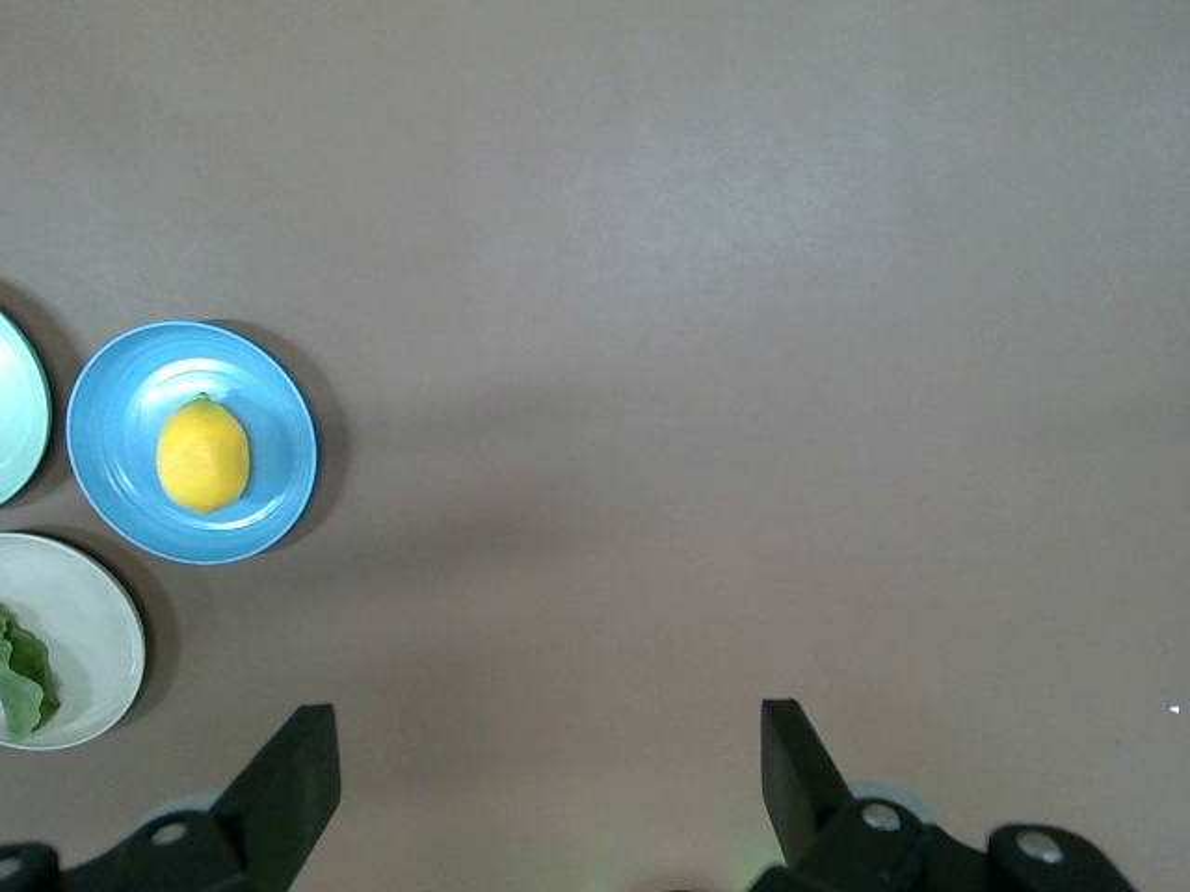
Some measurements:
Suppose the image is mirrored across its horizontal midline. Is the blue plate at (155, 367) then right or left of centre?
Left.
Which would leave less of the scene visible when the robot holds it up to its camera, the lemon or the blue plate at (155, 367)?
The blue plate.
Which side should I shove the lemon from, right or left, so it slides out of the frame across the more distant side edge?
Left.
In a largest-first ranking, would it be wrong to place the blue plate at (155, 367) behind the lemon?
Yes.
Once the photo is flipped top to bottom, which side of the frame holds the mint-green plate at (26, 413), right or left?
Left.
